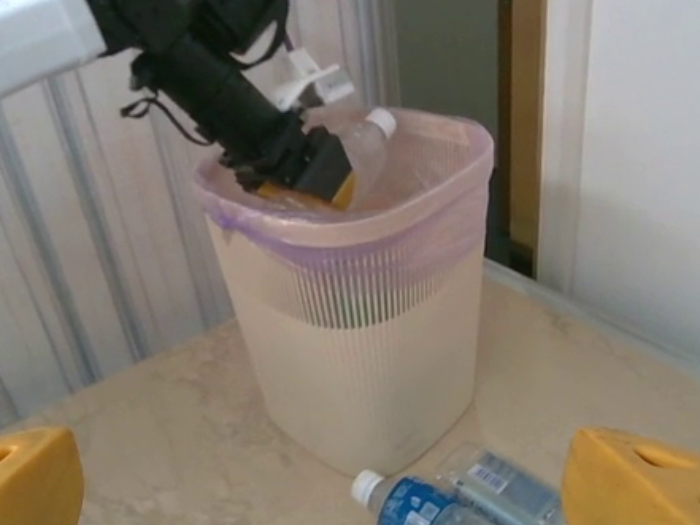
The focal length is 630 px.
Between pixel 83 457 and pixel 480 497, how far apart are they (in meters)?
0.44

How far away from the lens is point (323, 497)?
62.2cm

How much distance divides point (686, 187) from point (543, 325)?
234mm

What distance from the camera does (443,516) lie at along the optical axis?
1.715ft

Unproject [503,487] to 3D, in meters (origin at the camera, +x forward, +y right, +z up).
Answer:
(0.549, 0.130, -0.192)

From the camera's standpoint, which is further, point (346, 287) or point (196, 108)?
point (346, 287)

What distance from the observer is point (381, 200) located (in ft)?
2.38

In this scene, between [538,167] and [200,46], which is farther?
[538,167]

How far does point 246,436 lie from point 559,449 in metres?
0.33

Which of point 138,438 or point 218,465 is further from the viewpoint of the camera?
point 138,438

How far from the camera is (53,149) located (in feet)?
2.42

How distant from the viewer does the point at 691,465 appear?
0.266 ft

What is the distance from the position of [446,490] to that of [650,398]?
273 mm

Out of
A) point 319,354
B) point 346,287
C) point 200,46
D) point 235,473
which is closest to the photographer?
point 200,46

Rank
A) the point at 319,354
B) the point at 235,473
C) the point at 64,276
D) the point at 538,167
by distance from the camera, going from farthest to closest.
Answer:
the point at 538,167 > the point at 64,276 > the point at 235,473 > the point at 319,354

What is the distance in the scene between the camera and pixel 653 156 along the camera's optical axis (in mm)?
756

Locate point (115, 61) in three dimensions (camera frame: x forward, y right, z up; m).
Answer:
(0.744, -0.290, 0.249)

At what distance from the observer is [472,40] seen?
2.45m

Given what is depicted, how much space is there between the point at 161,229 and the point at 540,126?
549 mm

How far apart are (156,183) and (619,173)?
0.61 metres

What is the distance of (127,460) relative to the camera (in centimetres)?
68.9

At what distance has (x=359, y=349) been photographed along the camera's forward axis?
0.54 m

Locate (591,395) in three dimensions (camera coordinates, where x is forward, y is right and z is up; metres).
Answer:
(0.706, 0.263, -0.145)
